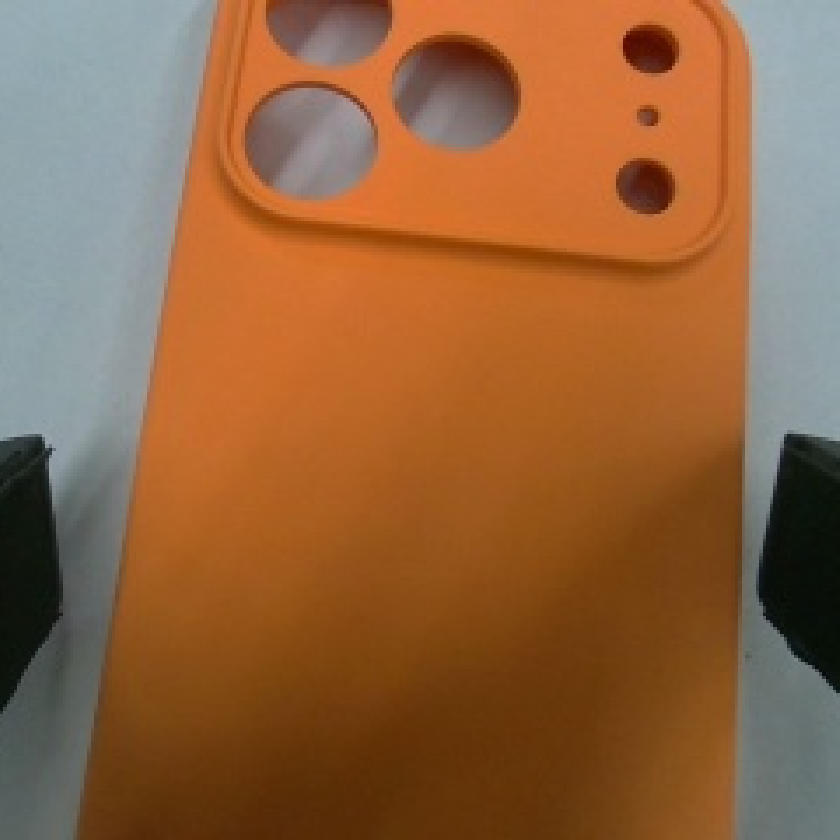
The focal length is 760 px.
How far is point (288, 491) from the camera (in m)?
0.093
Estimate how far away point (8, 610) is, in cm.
7.5
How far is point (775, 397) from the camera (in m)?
0.105
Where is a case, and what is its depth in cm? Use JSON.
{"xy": [446, 474], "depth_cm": 9.3}
